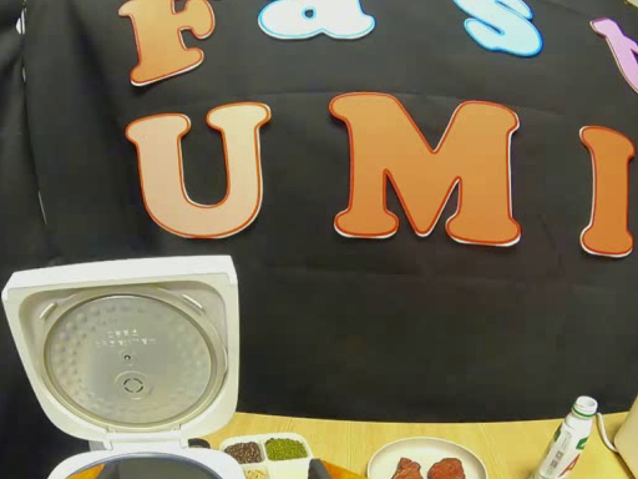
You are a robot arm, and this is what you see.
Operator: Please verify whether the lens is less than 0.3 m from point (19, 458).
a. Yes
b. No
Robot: b.
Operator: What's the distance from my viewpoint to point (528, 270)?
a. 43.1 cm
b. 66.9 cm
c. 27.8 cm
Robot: b.
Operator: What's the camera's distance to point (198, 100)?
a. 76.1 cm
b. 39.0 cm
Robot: a.
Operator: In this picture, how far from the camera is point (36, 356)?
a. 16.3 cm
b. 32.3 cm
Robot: b.
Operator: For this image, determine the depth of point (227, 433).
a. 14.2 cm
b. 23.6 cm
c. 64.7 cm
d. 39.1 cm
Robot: c.
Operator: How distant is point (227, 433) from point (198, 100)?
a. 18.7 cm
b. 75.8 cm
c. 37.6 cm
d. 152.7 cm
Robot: b.
